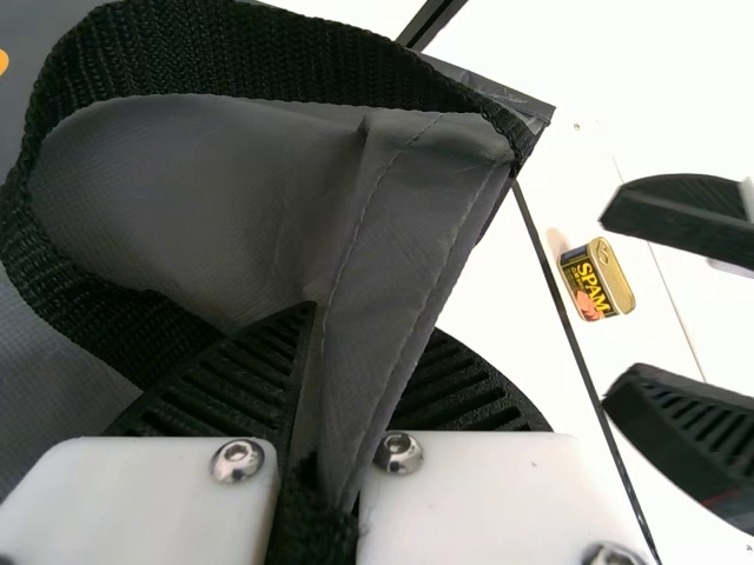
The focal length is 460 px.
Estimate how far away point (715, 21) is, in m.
0.59
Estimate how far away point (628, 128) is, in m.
0.76
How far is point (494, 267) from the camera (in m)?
0.52
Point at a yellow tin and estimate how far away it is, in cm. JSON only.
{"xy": [599, 280], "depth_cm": 54.9}
